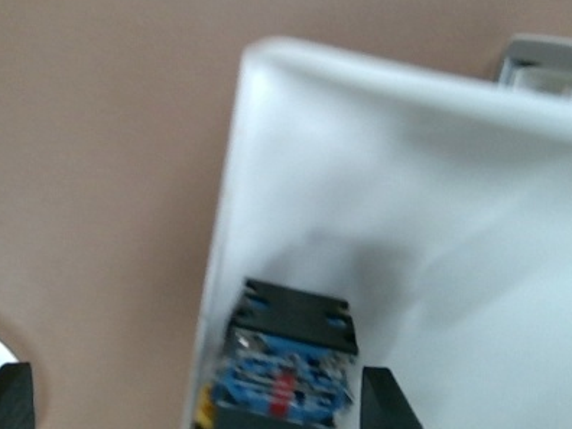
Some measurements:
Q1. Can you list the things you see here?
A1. White tray, small patterned box, dark gripper tips, brown surface, grey object

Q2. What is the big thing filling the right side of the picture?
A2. It is a white tray or bin with raised sides.

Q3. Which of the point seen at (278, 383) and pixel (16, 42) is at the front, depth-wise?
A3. point seen at (278, 383)

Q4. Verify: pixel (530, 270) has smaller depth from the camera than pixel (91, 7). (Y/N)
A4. Y.

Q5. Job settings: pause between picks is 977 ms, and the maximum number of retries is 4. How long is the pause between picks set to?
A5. 977 ms

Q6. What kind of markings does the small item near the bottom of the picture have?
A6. It has a busy blue and white printed pattern with a red mark in the middle and black areas.

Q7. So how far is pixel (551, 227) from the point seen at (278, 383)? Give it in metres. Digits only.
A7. 0.093

